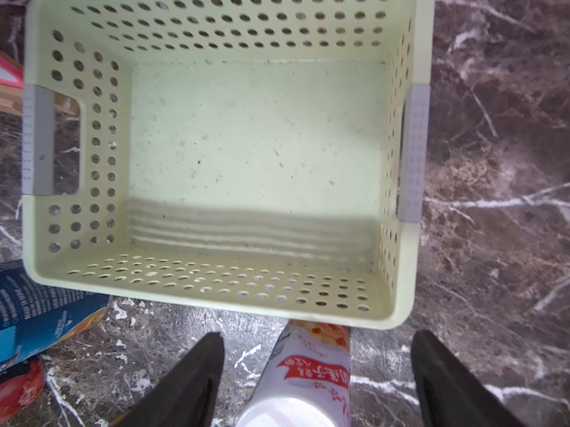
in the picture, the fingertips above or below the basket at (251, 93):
below
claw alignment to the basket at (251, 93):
left 6.6 cm; up 6.9 cm
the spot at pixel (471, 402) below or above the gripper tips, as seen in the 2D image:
below
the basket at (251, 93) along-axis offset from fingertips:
20.8 cm
